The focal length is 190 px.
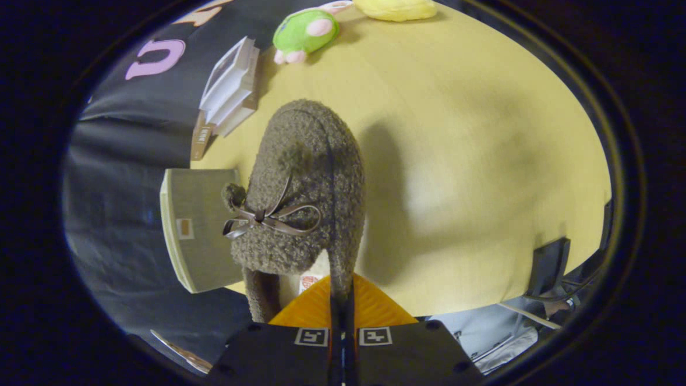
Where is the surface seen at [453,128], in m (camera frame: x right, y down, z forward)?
(0.129, -0.089, 0.186)

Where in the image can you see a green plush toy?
[306,31]

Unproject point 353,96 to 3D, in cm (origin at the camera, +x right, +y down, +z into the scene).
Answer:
(1.4, -16.6, 25.1)

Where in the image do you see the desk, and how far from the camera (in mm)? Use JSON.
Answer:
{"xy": [463, 133], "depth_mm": 180}

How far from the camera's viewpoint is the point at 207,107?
345 millimetres

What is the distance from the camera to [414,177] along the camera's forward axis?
20.6 centimetres

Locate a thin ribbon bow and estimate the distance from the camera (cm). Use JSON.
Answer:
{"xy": [271, 218], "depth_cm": 10.1}

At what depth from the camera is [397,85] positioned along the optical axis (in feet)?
0.720

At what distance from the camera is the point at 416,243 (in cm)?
19.8

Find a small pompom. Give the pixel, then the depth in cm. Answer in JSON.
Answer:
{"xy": [234, 193], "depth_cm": 11.6}

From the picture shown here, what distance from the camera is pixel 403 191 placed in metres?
0.210

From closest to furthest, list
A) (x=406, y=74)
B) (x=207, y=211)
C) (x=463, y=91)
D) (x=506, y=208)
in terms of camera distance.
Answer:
1. (x=506, y=208)
2. (x=463, y=91)
3. (x=406, y=74)
4. (x=207, y=211)

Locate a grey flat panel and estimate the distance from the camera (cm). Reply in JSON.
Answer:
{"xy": [198, 232], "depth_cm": 26.9}

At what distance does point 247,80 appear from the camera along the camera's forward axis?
311mm

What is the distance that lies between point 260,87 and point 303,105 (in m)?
0.398

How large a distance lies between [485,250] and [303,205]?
0.201m

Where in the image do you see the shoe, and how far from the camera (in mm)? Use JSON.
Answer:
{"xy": [300, 191], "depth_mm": 107}

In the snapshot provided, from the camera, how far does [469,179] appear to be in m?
0.177

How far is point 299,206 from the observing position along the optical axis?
0.103 meters

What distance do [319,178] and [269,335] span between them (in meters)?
0.098

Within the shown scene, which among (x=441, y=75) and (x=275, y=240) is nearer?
(x=275, y=240)

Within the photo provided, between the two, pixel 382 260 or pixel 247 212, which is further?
pixel 382 260

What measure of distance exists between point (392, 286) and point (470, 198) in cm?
15.1
